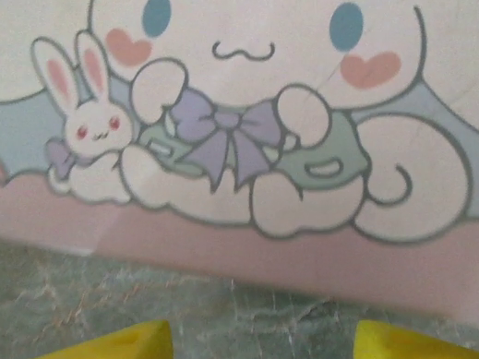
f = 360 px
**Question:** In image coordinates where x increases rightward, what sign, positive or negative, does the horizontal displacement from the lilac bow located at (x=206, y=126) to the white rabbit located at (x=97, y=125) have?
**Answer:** negative

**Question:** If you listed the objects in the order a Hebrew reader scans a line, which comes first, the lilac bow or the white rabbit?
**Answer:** the lilac bow

